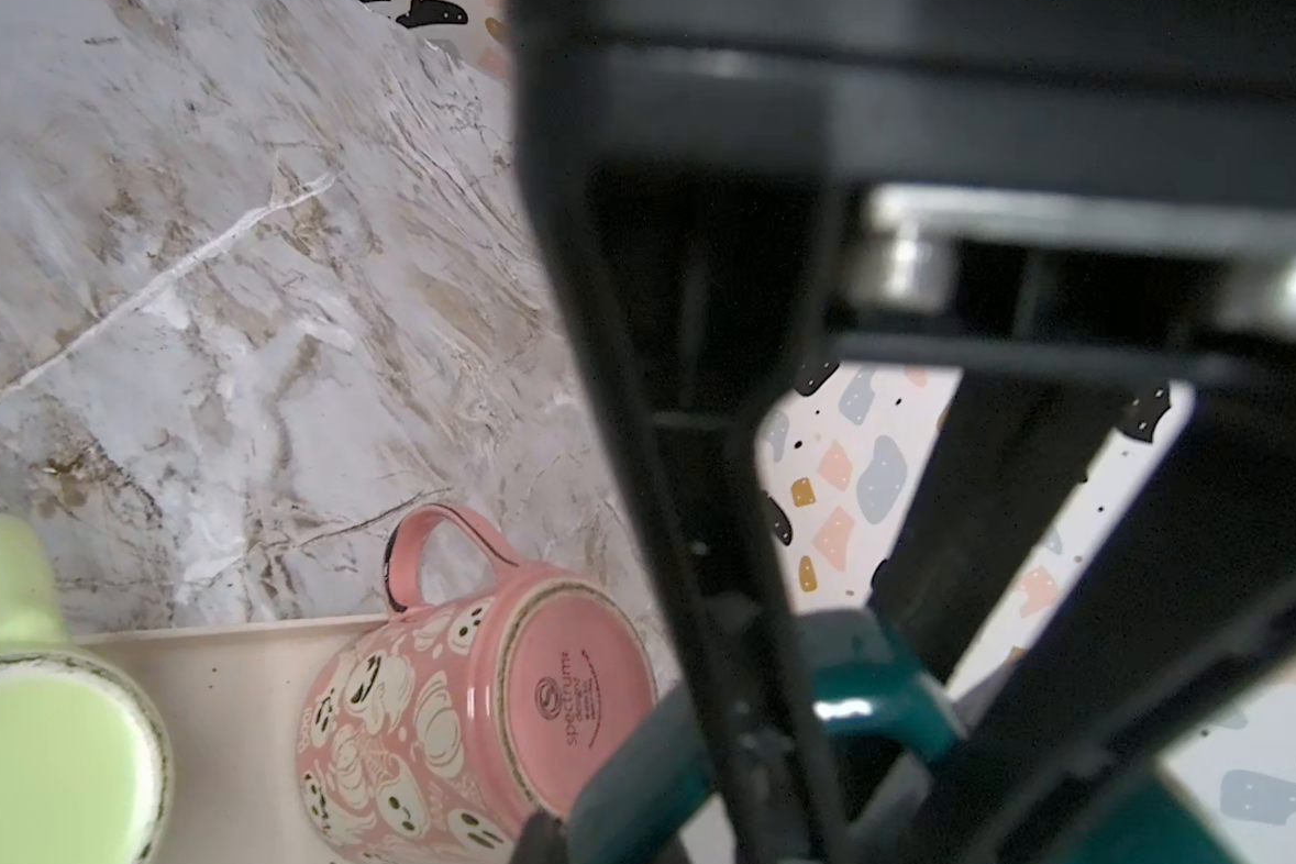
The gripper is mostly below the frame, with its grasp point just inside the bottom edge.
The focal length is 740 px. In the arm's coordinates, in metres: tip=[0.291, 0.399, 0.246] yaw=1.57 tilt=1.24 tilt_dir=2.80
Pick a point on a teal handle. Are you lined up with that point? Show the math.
Teal handle: pixel (620, 796)
Going straight down, the gripper lands at: (592, 848)
Error right in the image ≈ -0.011 m (as if seen from straight overhead; perspective puts the point's pixel right of the landing spot)
Error up in the image ≈ 0.002 m
Image right, in the arm's axes = (cos(yaw), sin(yaw)) = (cos(1.57), sin(1.57)) = (0.001, 1.000)
Image up, in the arm's axes = (-sin(yaw), cos(yaw)) = (-1.000, 0.001)
Move = error right × image right + error up × image up = -0.011 × (0.001, 1.000) + 0.002 × (-1.000, 0.001) = (-0.002, -0.011) m
Goal = tip + move = (0.291, 0.399) + (-0.002, -0.011) = (0.289, 0.388) m
Distance to move = √((-0.002)² + (-0.011)²) = 0.011 m
Lined up (within 0.02 m)? 0.011 < 0.02, so yes
